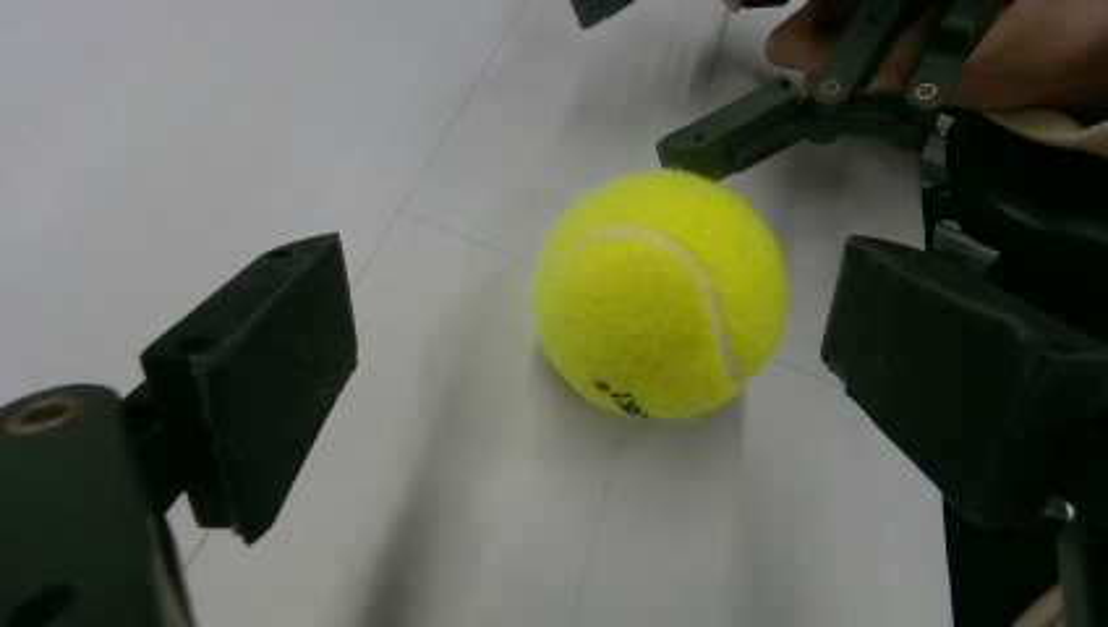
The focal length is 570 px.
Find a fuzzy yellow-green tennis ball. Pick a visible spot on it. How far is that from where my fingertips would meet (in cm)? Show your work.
Where the fingertips would meet: at (579, 289), depth ≈ 10.8 cm
Fuzzy yellow-green tennis ball: at (659, 273), depth ≈ 12.5 cm
Ahead = object depth - fingertip depth = 12.5 - 10.8 = 1.7 cm
Right of the fingertips ≈ 1.9 cm
Down from the fingertips ≈ -0.4 cm
Straight-line distance = √(ahead² + right² + down²) = √(1.7² + 1.9² + (-0.4)²) = 2.6 cm
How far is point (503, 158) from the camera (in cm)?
21.3
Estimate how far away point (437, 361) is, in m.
0.168
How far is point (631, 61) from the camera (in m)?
0.261
